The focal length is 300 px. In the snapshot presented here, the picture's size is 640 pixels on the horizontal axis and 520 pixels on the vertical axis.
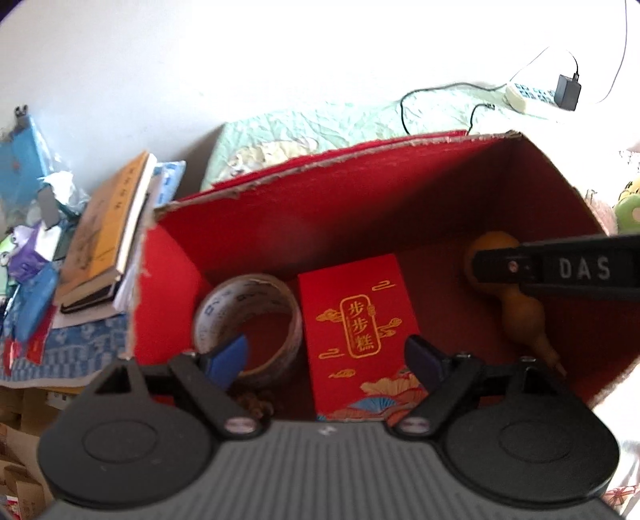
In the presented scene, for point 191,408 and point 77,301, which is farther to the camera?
point 77,301

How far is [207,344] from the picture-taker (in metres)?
0.21

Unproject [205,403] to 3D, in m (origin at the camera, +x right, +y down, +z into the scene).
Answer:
(-0.033, 0.035, 0.067)

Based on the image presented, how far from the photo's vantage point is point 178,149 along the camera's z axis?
523 mm

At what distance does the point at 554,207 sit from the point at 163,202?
0.52 meters

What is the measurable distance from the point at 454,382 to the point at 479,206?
0.22m

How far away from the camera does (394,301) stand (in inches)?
8.40

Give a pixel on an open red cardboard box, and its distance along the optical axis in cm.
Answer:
[328,192], 21.0 cm

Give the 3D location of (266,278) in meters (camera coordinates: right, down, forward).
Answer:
(-0.050, 0.007, 0.226)

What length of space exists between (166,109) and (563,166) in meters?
0.70

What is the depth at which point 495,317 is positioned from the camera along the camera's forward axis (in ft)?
0.76

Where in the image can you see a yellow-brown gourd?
(516, 304)

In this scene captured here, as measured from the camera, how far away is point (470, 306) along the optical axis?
0.795 ft

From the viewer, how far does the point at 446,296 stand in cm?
25.1

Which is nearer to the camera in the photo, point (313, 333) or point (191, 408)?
point (191, 408)

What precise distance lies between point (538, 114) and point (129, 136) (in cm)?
80.0

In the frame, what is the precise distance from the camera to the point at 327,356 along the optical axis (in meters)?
0.20

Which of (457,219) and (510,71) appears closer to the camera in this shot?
(457,219)

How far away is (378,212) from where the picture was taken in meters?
0.24
